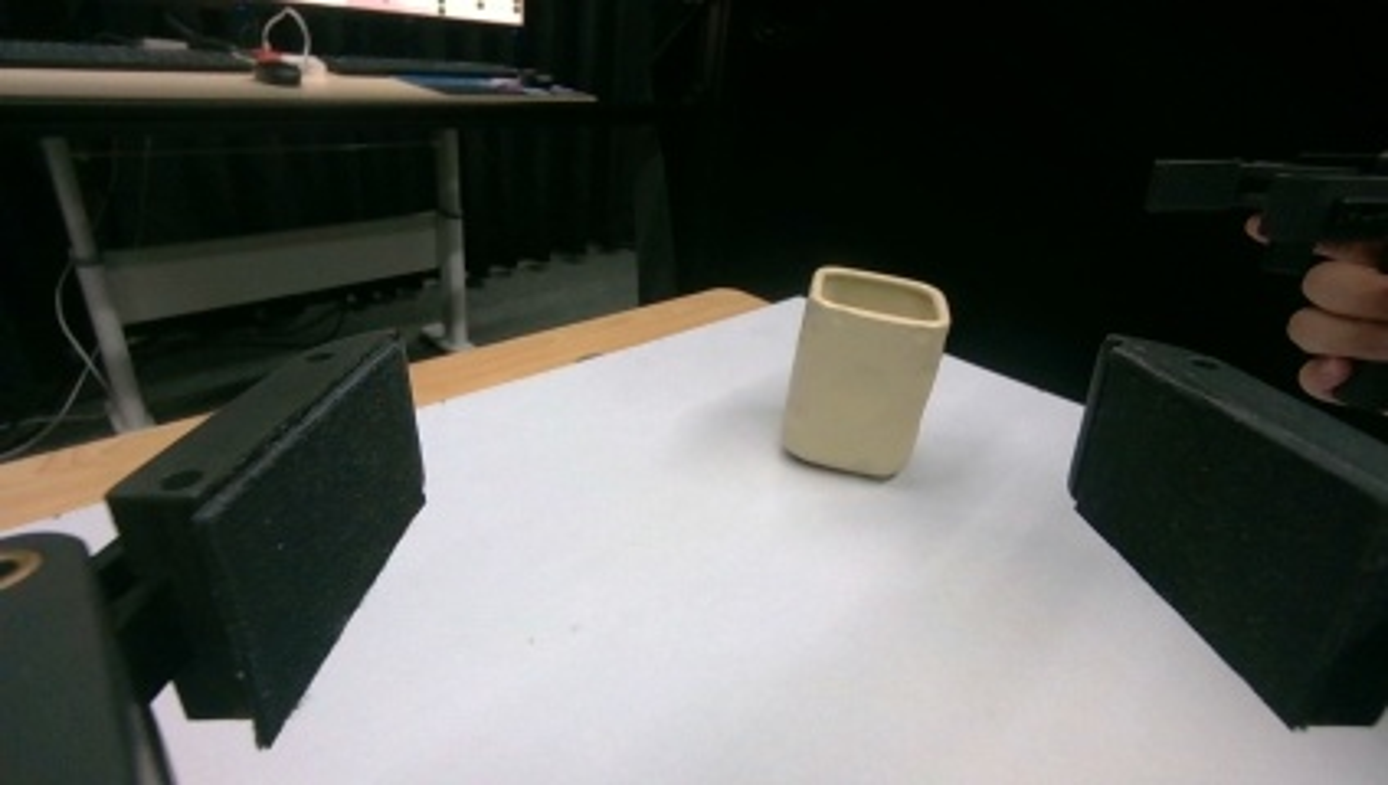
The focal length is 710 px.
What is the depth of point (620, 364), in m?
0.559
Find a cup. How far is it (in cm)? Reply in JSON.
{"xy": [862, 371], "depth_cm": 40.8}
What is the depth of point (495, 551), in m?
0.351
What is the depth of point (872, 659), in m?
0.312
